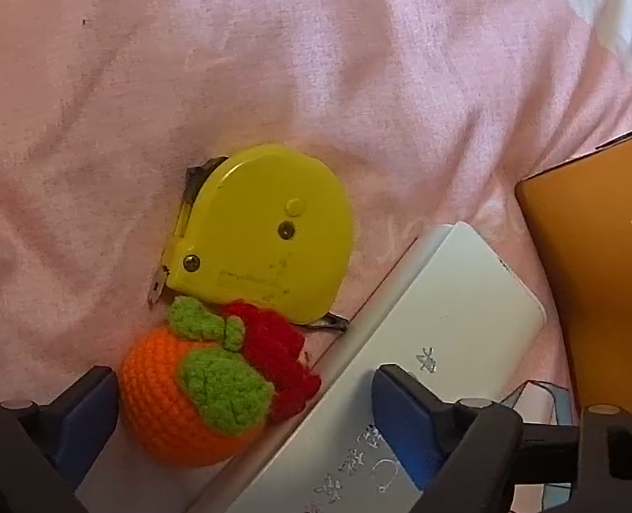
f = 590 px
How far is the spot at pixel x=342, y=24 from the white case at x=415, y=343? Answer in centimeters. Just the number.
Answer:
10.5
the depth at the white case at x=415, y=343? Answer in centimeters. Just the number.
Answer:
17.0
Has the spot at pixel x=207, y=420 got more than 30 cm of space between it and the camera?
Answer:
No
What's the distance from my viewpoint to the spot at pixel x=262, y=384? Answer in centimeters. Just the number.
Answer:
14.8
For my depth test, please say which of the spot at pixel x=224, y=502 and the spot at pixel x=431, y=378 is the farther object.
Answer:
spot at pixel x=431, y=378
